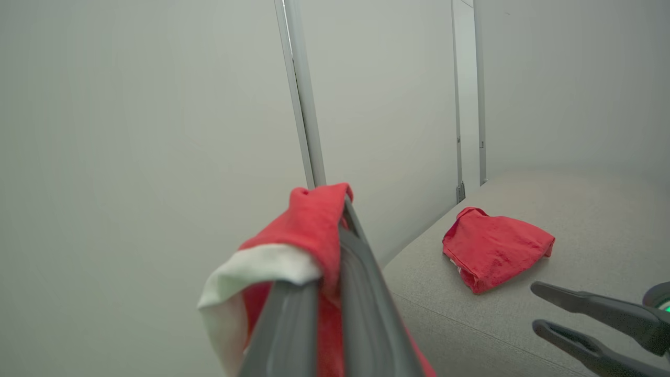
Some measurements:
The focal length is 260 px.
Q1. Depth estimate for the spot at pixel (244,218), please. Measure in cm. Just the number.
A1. 59.8

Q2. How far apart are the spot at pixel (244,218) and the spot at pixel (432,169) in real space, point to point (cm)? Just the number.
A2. 98.4

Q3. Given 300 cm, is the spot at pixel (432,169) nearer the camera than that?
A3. Yes.

